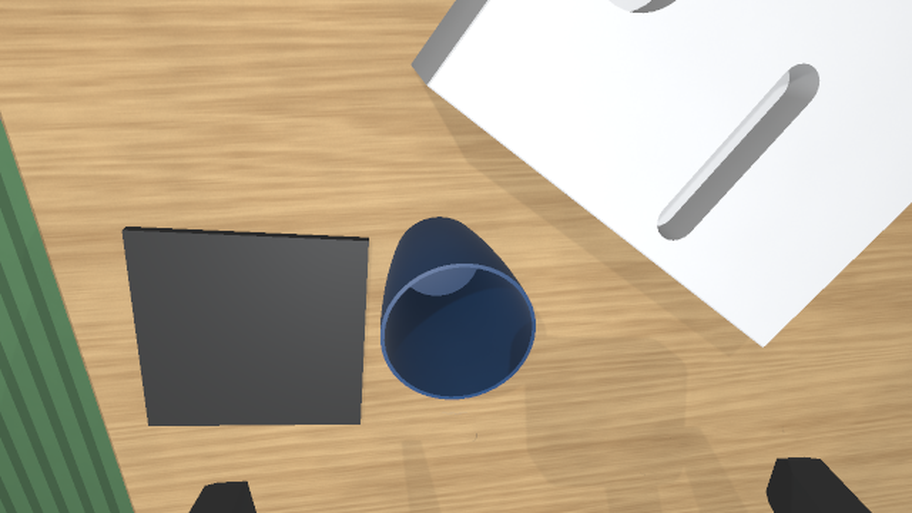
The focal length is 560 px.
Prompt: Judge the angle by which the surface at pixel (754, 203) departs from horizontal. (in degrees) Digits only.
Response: 0

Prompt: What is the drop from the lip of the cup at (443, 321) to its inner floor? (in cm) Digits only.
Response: 6.4

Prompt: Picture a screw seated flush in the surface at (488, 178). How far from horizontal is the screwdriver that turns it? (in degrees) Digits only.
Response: 90

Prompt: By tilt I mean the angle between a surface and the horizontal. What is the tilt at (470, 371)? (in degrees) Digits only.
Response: 87

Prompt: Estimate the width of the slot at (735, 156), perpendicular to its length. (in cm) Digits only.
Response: 1.4

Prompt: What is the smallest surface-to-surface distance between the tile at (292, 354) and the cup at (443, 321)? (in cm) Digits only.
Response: 1.1

